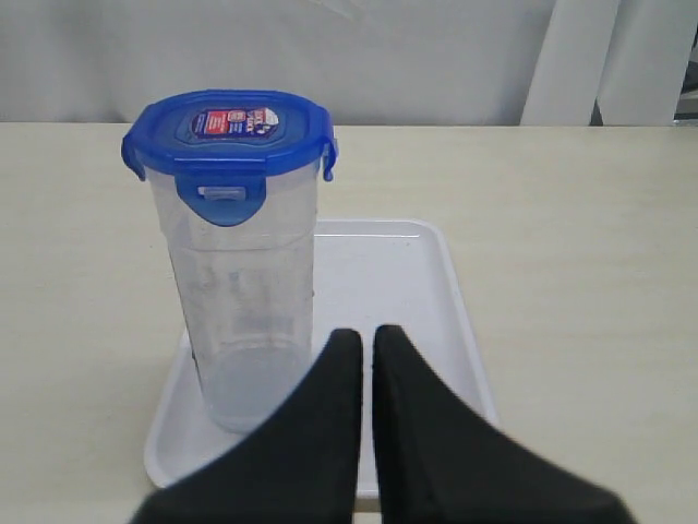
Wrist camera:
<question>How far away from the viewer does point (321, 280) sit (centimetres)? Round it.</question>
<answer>44</answer>
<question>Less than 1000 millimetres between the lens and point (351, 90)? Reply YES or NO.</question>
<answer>YES</answer>
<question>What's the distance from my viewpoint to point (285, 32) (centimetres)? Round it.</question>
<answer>66</answer>
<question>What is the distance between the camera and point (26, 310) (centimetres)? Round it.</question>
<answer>39</answer>
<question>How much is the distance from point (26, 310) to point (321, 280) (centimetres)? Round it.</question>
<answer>22</answer>
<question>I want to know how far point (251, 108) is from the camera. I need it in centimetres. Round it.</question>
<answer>25</answer>
